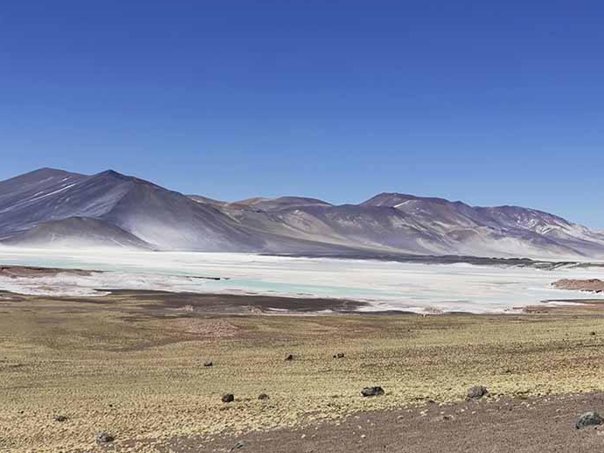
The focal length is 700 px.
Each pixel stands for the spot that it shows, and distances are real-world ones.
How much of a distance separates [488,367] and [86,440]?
14.5 meters

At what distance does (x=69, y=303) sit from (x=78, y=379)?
109ft

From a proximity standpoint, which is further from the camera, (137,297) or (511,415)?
(137,297)

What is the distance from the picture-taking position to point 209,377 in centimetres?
2468

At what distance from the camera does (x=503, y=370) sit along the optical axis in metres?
24.2

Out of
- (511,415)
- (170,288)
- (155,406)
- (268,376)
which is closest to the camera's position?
(511,415)

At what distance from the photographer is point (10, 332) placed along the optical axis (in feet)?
122

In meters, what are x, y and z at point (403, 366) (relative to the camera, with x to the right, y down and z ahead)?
(3.72, 5.19, 26.23)

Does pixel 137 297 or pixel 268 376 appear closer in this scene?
pixel 268 376

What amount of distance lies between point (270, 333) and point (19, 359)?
47.8 ft

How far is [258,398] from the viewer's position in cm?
1996

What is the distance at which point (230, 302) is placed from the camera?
2337 inches

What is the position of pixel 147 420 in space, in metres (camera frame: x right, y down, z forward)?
(-3.98, 4.97, 17.87)

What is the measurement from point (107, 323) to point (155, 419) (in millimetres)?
26170

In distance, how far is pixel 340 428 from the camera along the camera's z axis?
1601 cm

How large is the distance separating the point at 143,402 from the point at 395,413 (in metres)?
7.48

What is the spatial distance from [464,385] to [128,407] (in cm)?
976

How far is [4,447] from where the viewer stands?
15674 mm

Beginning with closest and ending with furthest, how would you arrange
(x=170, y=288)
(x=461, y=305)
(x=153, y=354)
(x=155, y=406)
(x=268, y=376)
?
(x=155, y=406), (x=268, y=376), (x=153, y=354), (x=461, y=305), (x=170, y=288)

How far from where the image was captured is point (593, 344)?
29.7 m

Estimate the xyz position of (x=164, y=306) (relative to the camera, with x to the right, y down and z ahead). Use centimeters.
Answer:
(-1091, 636, 5516)

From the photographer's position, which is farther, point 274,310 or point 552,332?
point 274,310

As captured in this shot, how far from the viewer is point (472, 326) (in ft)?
134
